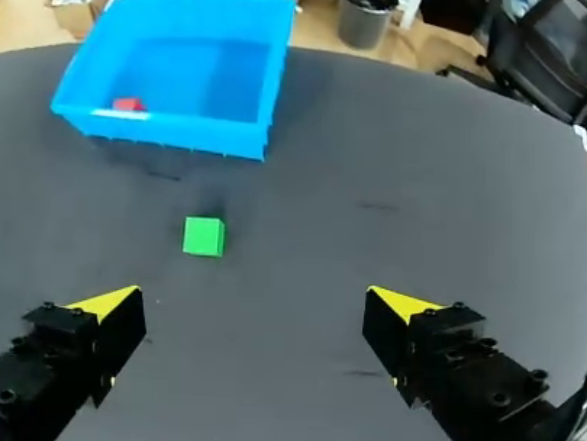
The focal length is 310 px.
**If you measured straight from point (481, 153) to point (348, 257) with a ruler, what would you get?
[A] 0.866 m [B] 0.419 m [C] 0.202 m**
[C]

**Camera distance of point (348, 257)?
[A] 0.381 m [B] 0.272 m [C] 0.535 m [D] 0.752 m**
[B]

**Determine the distance from point (299, 25) to point (199, 176).
[A] 0.600 m [B] 1.262 m [C] 0.135 m [D] 0.285 m**
[B]

